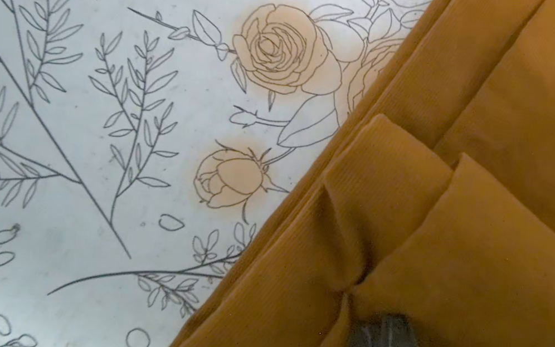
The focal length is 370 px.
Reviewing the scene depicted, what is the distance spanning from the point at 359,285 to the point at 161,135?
0.237ft

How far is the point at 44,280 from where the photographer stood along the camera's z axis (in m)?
0.13

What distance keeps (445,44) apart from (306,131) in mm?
50

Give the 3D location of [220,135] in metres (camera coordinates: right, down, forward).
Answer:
(-0.016, -0.012, 0.122)

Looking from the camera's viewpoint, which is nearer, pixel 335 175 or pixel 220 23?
pixel 335 175

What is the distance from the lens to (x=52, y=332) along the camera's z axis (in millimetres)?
129

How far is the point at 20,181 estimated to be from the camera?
5.12 inches

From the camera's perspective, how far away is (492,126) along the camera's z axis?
9.8cm

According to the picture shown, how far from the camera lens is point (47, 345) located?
0.13m

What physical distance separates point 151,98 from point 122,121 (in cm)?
1.0

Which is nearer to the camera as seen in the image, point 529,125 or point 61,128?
point 529,125

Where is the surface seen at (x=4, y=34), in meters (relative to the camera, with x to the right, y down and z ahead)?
(-0.078, -0.040, 0.130)

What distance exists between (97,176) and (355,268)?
0.08 m

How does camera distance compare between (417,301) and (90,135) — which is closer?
(417,301)

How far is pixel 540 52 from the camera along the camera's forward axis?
0.308ft

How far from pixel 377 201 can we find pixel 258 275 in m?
0.03

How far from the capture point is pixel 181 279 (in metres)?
0.12

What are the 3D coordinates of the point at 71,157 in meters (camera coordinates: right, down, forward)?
(-0.057, -0.006, 0.128)

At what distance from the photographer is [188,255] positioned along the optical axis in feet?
0.41

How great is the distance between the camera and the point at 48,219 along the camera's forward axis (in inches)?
5.08

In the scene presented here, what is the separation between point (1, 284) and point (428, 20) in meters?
0.14
